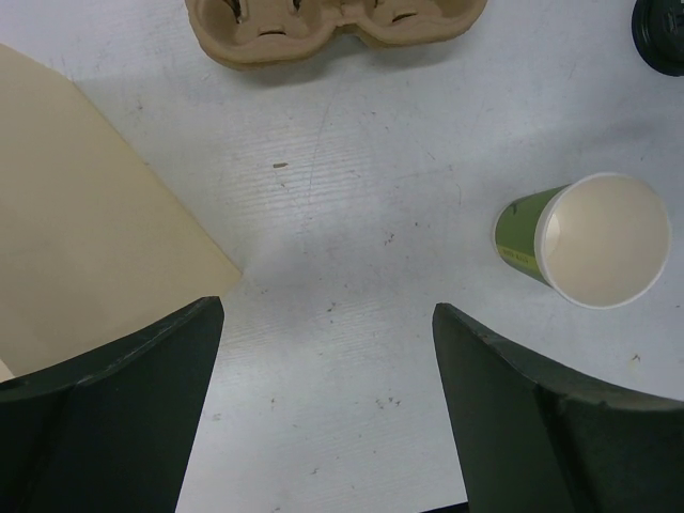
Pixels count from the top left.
Compute the offset of the brown pulp cup carrier from the fingertips (where they meet when closed) in the camera frame, x forward, y right, z down, in millimetres.
Answer:
[173, -70, -195]
Report the vector from the camera to the black lid as three numbers in millimetres, with axes x forward, y right, z down.
Answer:
[347, 264, -202]
